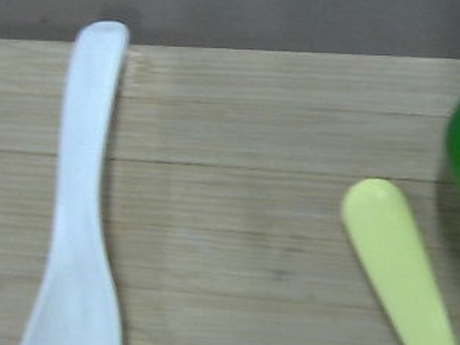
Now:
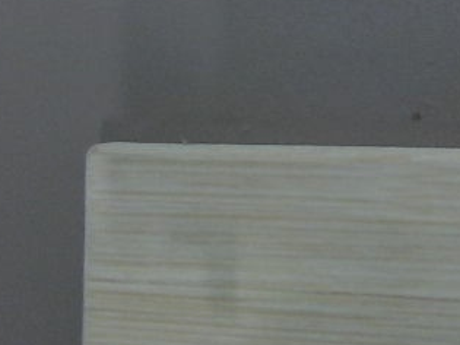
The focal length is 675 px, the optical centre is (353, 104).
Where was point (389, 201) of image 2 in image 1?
out of view
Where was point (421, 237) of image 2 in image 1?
[17, 105]
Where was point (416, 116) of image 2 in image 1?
[45, 19]
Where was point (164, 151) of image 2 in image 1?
out of view
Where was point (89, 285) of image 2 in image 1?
out of view
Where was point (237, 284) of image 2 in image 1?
out of view
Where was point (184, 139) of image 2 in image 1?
out of view
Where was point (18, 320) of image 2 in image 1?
out of view
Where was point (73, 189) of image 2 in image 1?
out of view
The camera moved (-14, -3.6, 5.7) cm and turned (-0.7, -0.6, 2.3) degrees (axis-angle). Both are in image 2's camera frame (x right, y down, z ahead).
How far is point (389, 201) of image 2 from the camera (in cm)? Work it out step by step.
Match in image 1: out of view, so can't triangulate
Depth by eye ≈ 19.3 cm
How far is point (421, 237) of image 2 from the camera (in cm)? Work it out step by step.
Match in image 1: (17, 105)
Lens distortion: small
Without the rotation = (17, 105) rotated by (0.7, 0.6, -2.3) degrees = (26, 110)
Shift in x = 26 - 421 = -395 px
Pixels from centre = 26 - 353 = -327 px
Depth = (focal length · move right - pixels from centre · move ahead) / shift = (675 · (-14) - (-327) · 5.7) / (-395) = (-9450 - (-1863.9)) / (-395) = -7586.1 / (-395) = 19.2 cm
